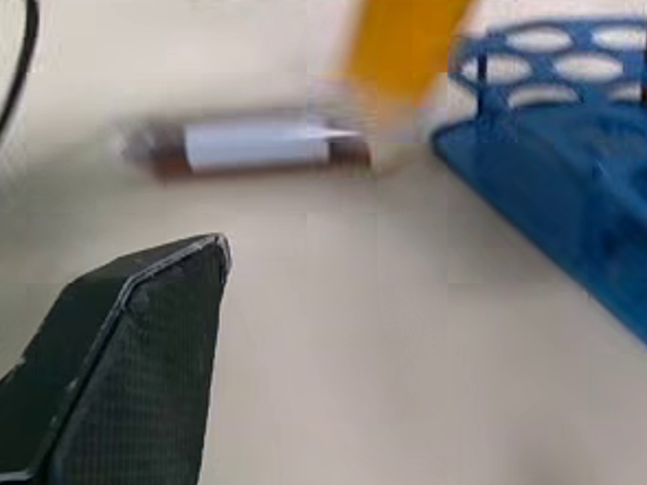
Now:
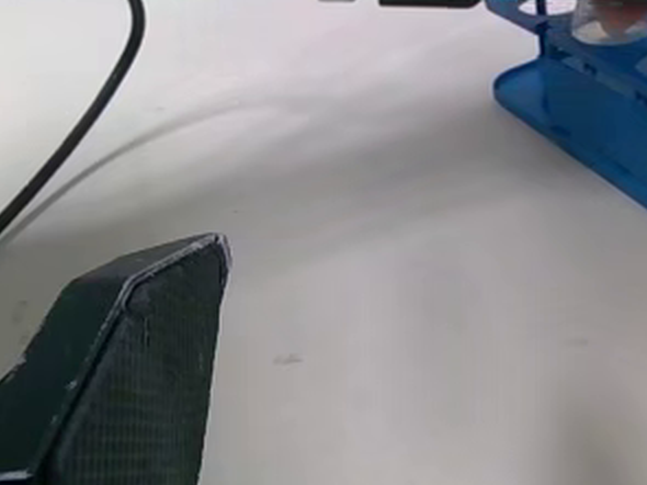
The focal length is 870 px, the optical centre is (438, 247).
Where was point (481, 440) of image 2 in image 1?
[395, 468]
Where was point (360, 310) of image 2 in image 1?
[291, 338]
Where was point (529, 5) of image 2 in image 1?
[471, 68]
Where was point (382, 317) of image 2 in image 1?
[312, 346]
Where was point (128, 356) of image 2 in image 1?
on the gripper
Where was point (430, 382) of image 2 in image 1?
[353, 411]
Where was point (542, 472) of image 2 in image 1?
out of view
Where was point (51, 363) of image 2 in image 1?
on the gripper
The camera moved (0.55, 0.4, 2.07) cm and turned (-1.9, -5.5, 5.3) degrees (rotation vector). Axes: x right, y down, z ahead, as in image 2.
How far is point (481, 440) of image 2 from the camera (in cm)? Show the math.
Same point in image 1: (395, 468)
Lens distortion: small
With the camera's turn undone = (395, 468) rotated by (1.9, 5.5, -5.3) degrees = (498, 437)
Parallax in x = 498 - 481 = 17 px
Pixels from centre = 498 - 438 = 60 px
Depth = (focal length * move right - pixels from centre * move ahead) / parallax = (870 * 0.55 - 60 * 2.07) / 17 = (478.5 - 124.2) / 17 = 354.3 / 17 = 20.8 cm
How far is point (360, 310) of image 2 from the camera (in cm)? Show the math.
Same point in image 1: (291, 338)
Lens distortion: small
With the camera's turn undone = (291, 338) rotated by (1.9, 5.5, -5.3) degrees = (384, 317)
Parallax in x = 384 - 360 = 24 px
Pixels from centre = 384 - 438 = -54 px
Depth = (focal length * move right - pixels from centre * move ahead) / parallax = (870 * 0.55 - (-54) * 2.07) / 24 = (478.5 - (-111.78)) / 24 = 590.28 / 24 = 24.6 cm
